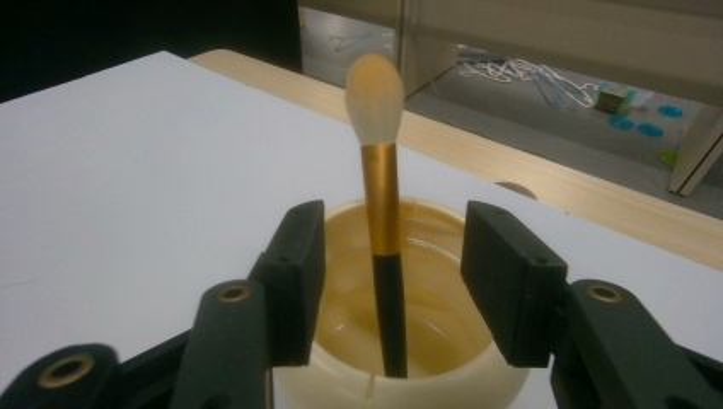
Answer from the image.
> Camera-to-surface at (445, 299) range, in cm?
18.5 cm
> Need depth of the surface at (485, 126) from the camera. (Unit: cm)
164.6 cm
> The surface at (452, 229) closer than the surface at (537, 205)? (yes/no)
Yes
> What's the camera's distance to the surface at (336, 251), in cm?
17.1 cm
